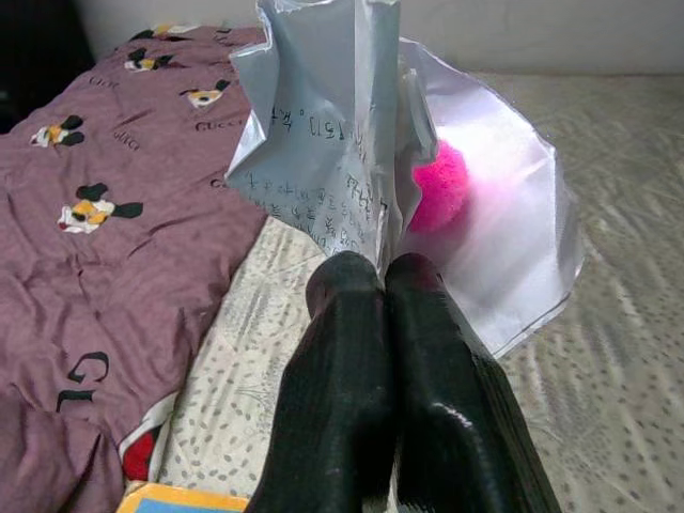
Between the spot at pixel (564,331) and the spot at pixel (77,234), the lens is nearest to the spot at pixel (564,331).
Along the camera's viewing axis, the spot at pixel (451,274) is 12.7 centimeters out.
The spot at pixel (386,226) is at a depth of 10.5 centimeters.
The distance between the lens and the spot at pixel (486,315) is 11.9 centimeters.
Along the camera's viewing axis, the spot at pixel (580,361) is 49.6 centimeters out.
